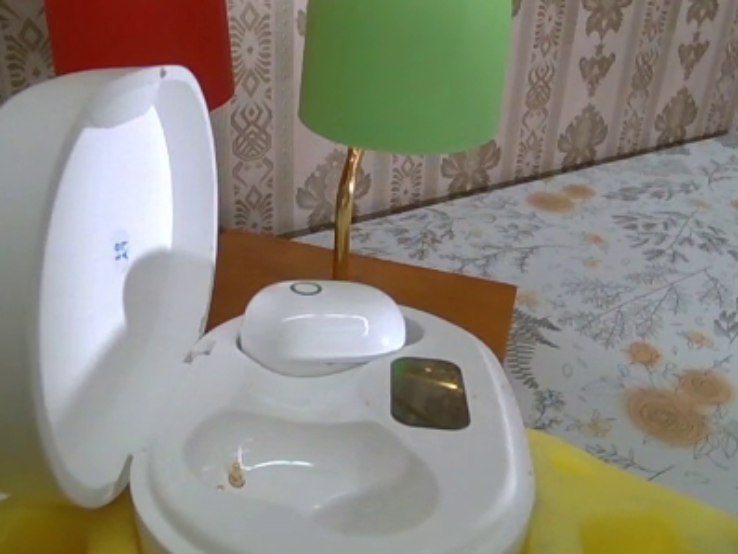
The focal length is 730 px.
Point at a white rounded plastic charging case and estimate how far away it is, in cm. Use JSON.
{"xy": [359, 534], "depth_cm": 6.2}
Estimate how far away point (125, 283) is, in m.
0.093
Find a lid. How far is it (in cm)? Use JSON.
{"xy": [79, 246], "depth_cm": 8.2}
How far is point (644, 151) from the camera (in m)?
0.773
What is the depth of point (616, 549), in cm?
6.8
